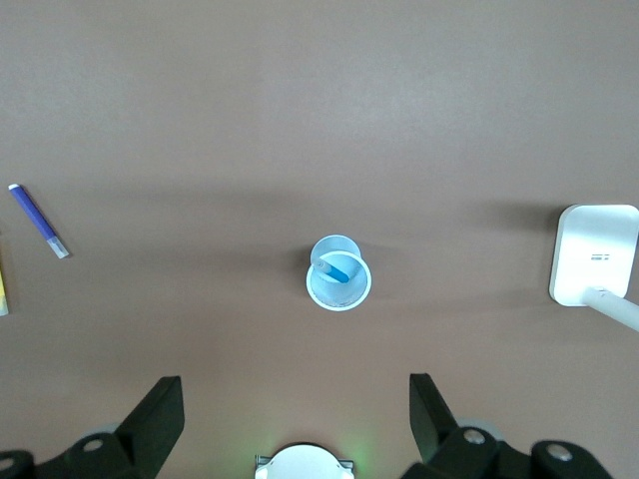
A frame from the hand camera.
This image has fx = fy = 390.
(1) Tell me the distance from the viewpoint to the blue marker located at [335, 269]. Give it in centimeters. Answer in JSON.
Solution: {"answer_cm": 61.9}
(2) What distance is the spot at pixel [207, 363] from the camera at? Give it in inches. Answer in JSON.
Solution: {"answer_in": 27.0}
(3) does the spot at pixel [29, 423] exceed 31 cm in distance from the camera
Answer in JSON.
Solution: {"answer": true}
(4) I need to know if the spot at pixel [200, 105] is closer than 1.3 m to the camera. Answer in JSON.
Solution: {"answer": true}
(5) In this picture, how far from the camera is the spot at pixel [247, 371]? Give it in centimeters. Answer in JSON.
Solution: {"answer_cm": 69.0}
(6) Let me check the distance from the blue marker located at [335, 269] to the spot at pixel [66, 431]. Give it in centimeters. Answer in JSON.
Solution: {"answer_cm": 61.0}
